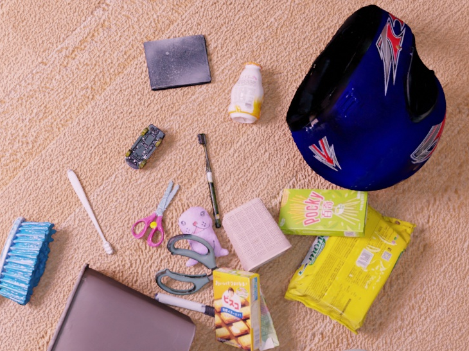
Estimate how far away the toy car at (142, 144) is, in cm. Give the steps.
Opposite edges: (158, 128), (130, 166)
True size ≈ 9.0 cm
Size in the image = √((158 - 130)² + (166 - 128)²) = 47 px
Focal length ≈ 590 px
Distance from the camera = focal length · true size / size in the image = 590 · 9.0 / 47 = 113.0 cm
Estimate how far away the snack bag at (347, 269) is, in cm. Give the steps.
Opposite edges: (284, 190), (404, 249)
True size ≈ 25.1 cm
Size in the image = √((404 - 284)² + (249 - 190)²) = 134 px
Distance from the camera = focal length · true size / size in the image = 590 · 25.1 / 134 = 110.5 cm
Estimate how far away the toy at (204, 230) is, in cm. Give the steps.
Opposite edges: (200, 206), (216, 256)
True size ≈ 9.8 cm
Size in the image = √((216 - 200)² + (256 - 206)²) = 52 px
Distance from the camera = focal length · true size / size in the image = 590 · 9.8 / 52 = 111.2 cm
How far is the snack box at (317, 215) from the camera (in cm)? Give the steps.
Opposite edges: (279, 211), (366, 213)
True size ≈ 15.9 cm
Size in the image = √((366 - 279)² + (213 - 211)²) = 87 px
Distance from the camera = focal length · true size / size in the image = 590 · 15.9 / 87 = 107.8 cm
